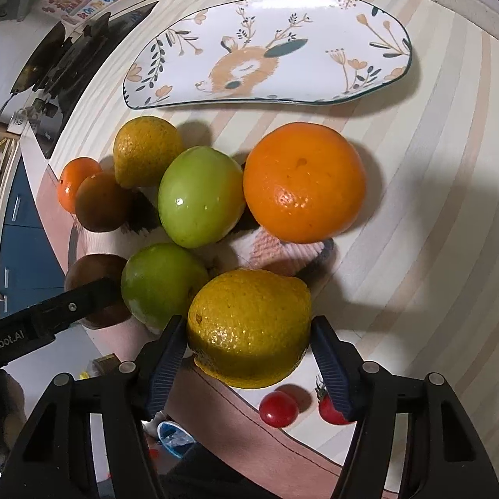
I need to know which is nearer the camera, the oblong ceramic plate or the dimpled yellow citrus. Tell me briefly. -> The dimpled yellow citrus is in front.
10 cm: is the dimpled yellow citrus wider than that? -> No.
